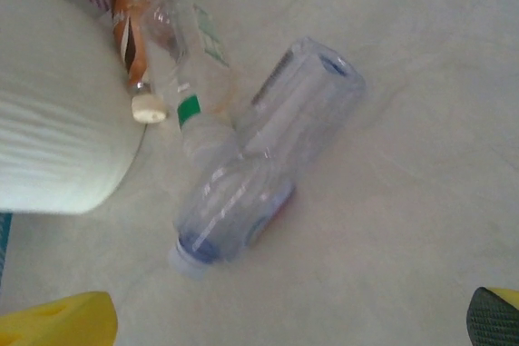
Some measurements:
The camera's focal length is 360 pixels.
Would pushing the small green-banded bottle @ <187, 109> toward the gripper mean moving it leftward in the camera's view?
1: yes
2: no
2: no
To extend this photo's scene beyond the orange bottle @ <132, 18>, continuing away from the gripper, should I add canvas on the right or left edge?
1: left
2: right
1: left
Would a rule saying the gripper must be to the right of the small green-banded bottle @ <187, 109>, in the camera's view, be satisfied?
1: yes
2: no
1: yes
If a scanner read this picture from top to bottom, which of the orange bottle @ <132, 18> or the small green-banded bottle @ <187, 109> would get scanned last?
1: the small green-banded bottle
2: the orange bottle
1: the small green-banded bottle
